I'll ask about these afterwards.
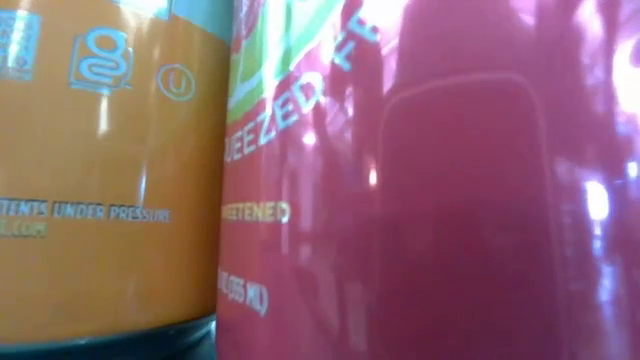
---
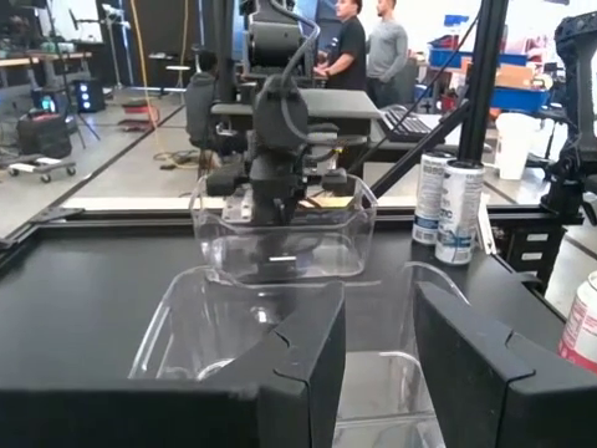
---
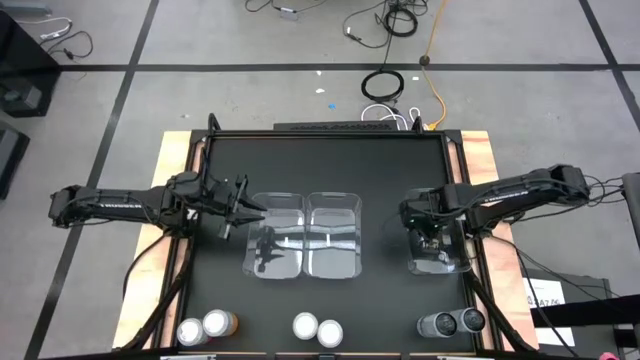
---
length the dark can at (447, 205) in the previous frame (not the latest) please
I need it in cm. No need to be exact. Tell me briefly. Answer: Maybe 16 cm.
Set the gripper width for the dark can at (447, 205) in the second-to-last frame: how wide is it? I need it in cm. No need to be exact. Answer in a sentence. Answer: It measures about 5 cm.
